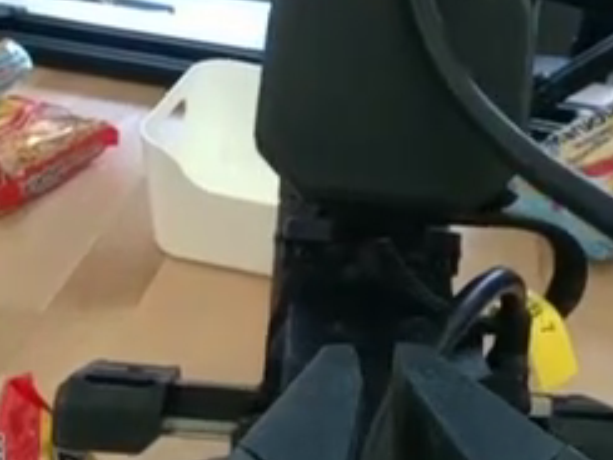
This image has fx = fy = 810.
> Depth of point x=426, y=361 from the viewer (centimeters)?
10.0 centimeters
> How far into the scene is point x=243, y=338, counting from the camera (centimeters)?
45.6 centimeters
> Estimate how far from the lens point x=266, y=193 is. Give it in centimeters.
57.6 centimeters
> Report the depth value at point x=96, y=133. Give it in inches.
23.2 inches
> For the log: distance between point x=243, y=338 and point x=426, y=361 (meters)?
0.363 meters
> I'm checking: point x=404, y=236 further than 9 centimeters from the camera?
Yes
